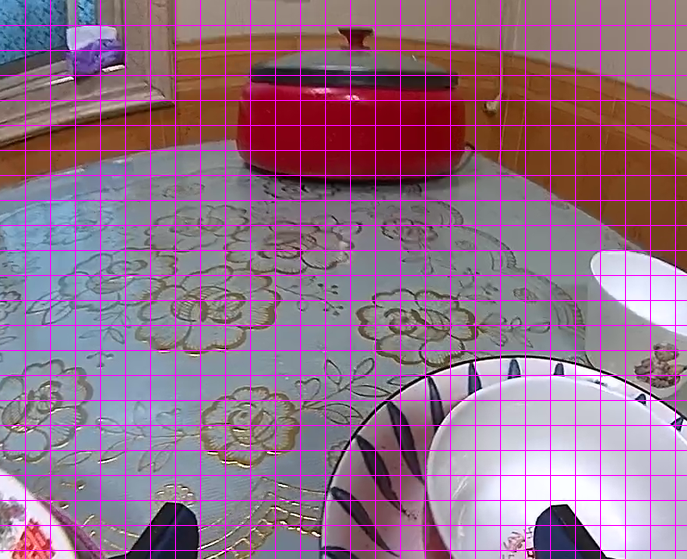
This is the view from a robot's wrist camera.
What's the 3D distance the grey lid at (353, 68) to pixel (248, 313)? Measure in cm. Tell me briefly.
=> The estimated distance from pixel (248, 313) to the grey lid at (353, 68) is 33.8cm.
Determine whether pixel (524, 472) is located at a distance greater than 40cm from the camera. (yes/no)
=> no
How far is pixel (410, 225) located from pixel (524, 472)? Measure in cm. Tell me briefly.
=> The straight-line distance between pixel (410, 225) and pixel (524, 472) is 32.1cm.
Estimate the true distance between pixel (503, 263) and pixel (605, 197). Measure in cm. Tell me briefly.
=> The vector from pixel (503, 263) to pixel (605, 197) has a length of 100.6cm.
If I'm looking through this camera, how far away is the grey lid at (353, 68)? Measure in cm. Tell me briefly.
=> Seen from the camera, the grey lid at (353, 68) lies at a depth of 51.4cm.
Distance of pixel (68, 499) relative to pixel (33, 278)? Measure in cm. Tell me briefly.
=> Straight-line distance, pixel (33, 278) to pixel (68, 499): 26.6cm.
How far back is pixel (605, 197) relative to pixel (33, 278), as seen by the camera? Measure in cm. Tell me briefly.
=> How much farther pixel (605, 197) is than pixel (33, 278) from the camera: 81.5cm.
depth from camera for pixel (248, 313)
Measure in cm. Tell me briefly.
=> In this image, the depth of pixel (248, 313) is roughly 32.1cm.
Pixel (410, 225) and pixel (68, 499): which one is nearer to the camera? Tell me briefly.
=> Looking at pixel (410, 225) and pixel (68, 499), the camera sits closer to pixel (68, 499).
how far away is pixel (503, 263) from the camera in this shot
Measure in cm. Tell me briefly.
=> The estimated depth of pixel (503, 263) from the camera is 40.5cm.
